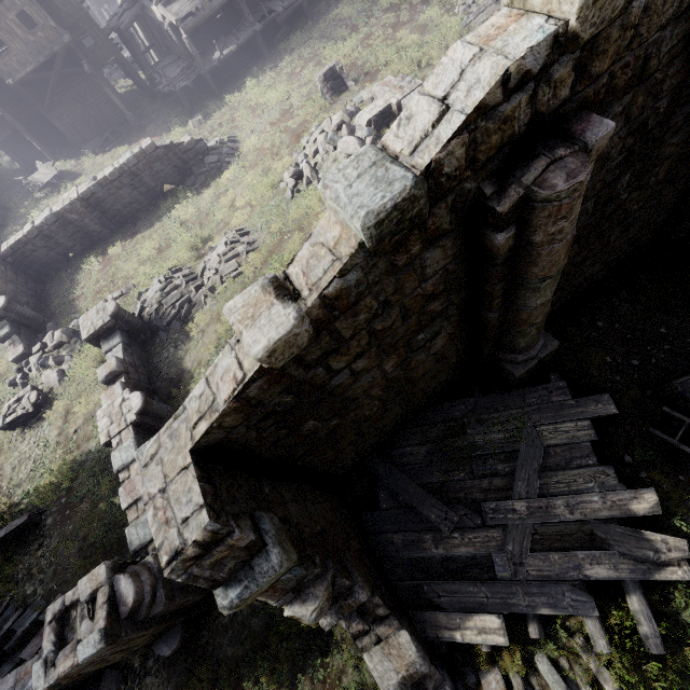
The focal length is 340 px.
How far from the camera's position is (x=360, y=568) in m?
5.46

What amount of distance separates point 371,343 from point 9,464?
16.0 meters

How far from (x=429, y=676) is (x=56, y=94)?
129 feet

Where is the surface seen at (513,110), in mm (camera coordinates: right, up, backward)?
(1420, 1974, -2904)

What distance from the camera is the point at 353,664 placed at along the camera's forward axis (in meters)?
6.34

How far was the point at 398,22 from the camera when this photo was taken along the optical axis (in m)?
18.6

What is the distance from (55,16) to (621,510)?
130 feet

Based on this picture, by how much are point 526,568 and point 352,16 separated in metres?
29.0

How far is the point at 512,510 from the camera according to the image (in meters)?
5.91

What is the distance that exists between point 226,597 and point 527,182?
17.1 feet

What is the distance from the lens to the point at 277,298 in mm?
3309

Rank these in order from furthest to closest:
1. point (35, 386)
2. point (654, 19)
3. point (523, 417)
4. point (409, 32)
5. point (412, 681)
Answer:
1. point (409, 32)
2. point (35, 386)
3. point (523, 417)
4. point (412, 681)
5. point (654, 19)

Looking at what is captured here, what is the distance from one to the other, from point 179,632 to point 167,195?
20684 mm

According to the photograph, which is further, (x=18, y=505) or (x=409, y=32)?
(x=409, y=32)

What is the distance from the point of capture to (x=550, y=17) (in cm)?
265

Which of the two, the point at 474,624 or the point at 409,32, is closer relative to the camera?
the point at 474,624

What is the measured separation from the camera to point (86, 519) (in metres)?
10.7

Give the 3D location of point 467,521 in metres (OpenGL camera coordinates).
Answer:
(2.18, -3.14, -6.14)

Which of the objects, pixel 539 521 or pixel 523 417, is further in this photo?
pixel 523 417

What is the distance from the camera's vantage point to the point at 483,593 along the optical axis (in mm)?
5656

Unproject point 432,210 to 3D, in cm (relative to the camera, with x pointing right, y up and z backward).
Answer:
(82, 125, -321)

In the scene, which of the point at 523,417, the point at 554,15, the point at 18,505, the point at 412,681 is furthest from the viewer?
the point at 18,505

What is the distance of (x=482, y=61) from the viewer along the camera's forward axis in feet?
8.86
